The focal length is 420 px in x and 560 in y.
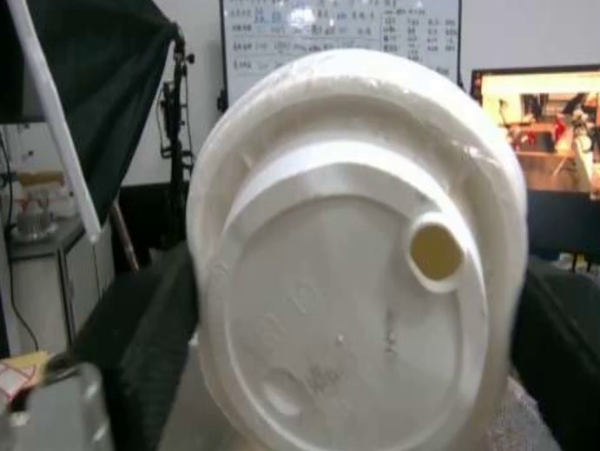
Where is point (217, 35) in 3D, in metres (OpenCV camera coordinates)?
(-0.473, -0.826, 2.456)

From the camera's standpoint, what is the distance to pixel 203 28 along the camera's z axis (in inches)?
95.86

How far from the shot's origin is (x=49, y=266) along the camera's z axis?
5.254 feet

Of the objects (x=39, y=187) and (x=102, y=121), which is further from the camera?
(x=39, y=187)

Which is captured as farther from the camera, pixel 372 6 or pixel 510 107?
pixel 372 6

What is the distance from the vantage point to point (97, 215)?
3.583 feet

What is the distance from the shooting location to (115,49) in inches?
44.62

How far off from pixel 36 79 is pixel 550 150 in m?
1.293

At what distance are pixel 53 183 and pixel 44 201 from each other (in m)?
0.380

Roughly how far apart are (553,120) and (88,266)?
6.416 feet

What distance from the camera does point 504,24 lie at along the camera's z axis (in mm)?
2821

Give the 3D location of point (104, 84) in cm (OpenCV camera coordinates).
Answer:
(-50.9, -27.6, 110.9)

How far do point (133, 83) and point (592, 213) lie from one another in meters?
1.245

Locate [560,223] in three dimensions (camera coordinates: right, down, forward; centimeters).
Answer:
(69.1, -0.3, 108.8)

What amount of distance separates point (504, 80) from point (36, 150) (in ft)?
7.216

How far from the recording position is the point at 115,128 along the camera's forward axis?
112.8cm

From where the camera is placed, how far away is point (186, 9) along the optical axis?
2407 millimetres

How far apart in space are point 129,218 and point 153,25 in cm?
146.1

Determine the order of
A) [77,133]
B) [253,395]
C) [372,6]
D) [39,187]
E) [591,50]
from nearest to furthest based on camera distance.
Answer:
[253,395]
[77,133]
[39,187]
[372,6]
[591,50]

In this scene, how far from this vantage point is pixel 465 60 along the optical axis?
2.793 metres

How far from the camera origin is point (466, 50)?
9.141ft

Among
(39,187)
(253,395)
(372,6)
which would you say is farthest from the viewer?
(372,6)

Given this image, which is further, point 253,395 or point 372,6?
point 372,6
